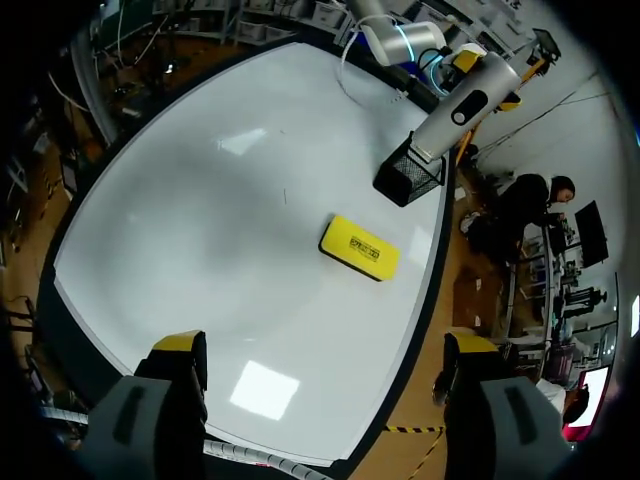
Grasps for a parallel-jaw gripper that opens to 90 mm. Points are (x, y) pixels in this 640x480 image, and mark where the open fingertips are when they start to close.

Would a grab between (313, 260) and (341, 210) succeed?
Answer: No

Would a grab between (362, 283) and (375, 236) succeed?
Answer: Yes

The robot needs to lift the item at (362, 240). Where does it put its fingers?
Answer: [[339, 276], [363, 225]]

